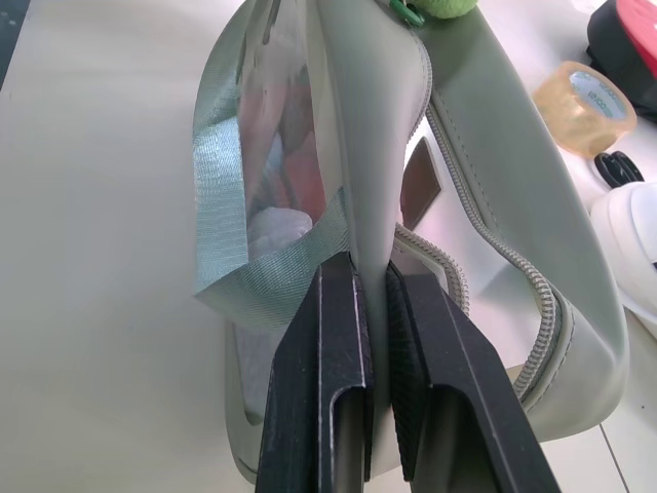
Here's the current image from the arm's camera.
[INFO] point <29, 82> z-depth: 26.7 centimetres
[INFO] point <571, 232> z-depth: 11.6 centimetres
[INFO] point <488, 53> z-depth: 13.6 centimetres
[INFO] point <575, 77> z-depth: 43.7 centimetres
[INFO] point <360, 231> z-depth: 8.6 centimetres
[INFO] point <437, 32> z-depth: 13.9 centimetres
